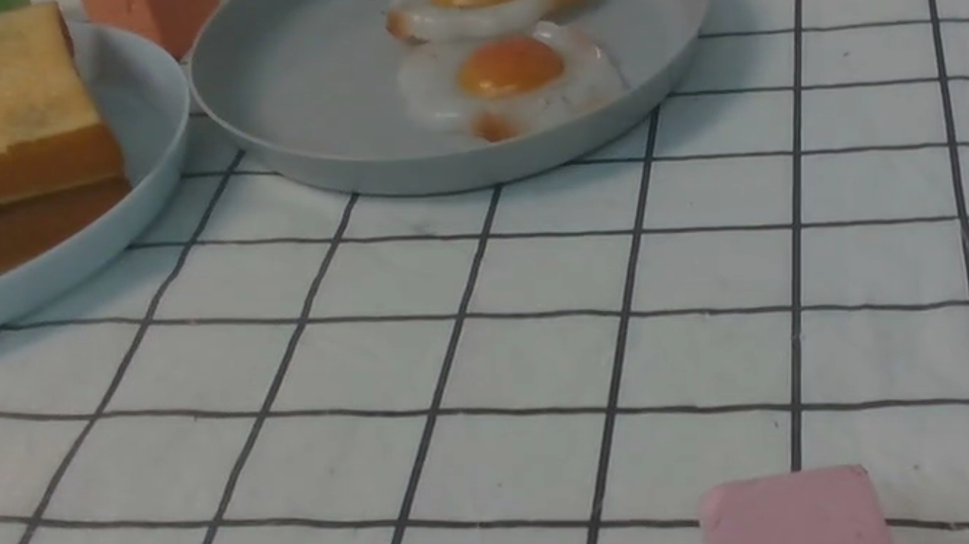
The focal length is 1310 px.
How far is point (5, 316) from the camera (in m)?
0.399
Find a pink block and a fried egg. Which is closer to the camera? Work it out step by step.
Pink block: pixel (796, 534), depth ≈ 25.6 cm
Fried egg: pixel (495, 90), depth ≈ 45.5 cm
Compare the depths: 25.6 < 45.5
Closer: pink block
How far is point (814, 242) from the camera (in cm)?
38.4
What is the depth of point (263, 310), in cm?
39.6
